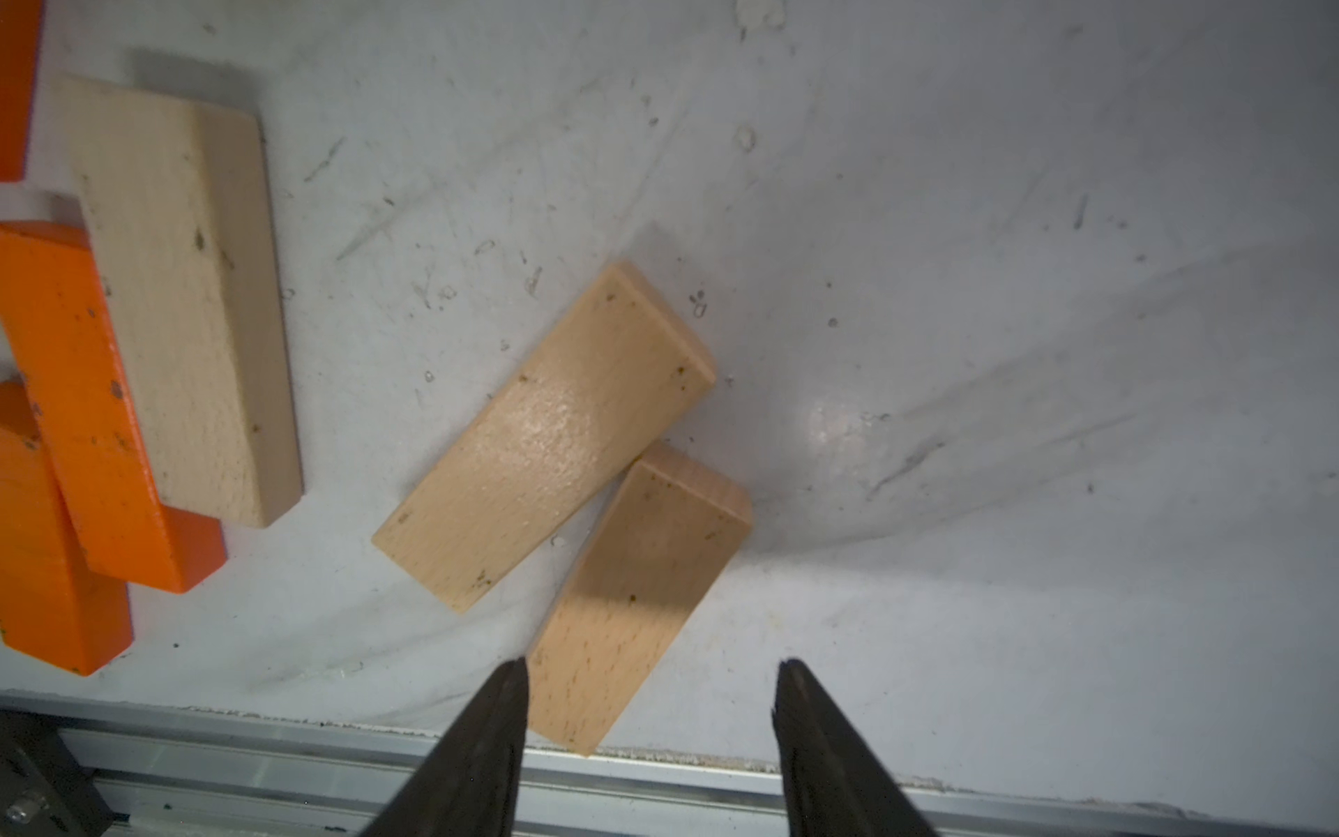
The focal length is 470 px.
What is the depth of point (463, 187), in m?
0.10
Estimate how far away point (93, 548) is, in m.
0.13
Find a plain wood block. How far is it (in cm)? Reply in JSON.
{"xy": [164, 158], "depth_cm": 8.7}
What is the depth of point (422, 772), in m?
0.07
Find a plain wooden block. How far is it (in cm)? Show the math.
Pixel: (621, 367)
Edges: (495, 397), (597, 490)
Size in pixels = √((597 - 495)² + (490 - 397)²) = 138 px
Actual size ≈ 2.8 cm
Depth = focal length × actual size / size in pixels = 470 × 2.8 / 138 = 9.5 cm
